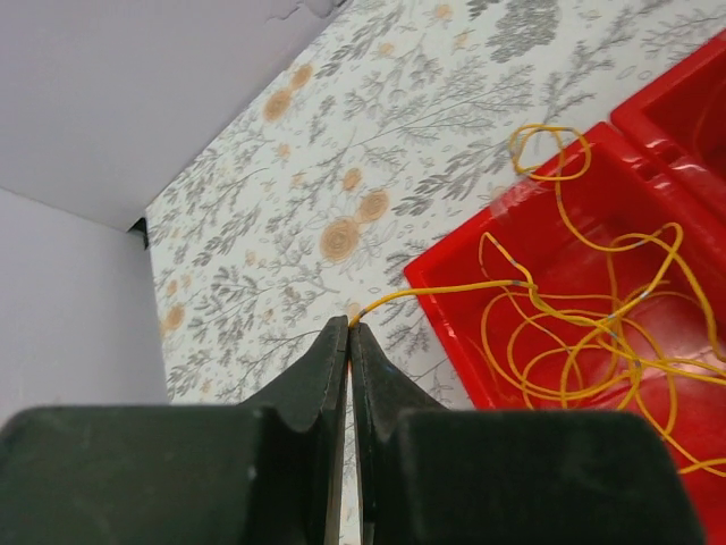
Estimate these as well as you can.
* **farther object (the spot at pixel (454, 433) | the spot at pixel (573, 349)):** spot at pixel (573, 349)
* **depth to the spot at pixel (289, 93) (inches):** 18.8
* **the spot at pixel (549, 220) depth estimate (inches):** 8.8
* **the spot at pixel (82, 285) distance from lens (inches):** 20.2
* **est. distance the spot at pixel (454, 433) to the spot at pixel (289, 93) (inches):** 19.6
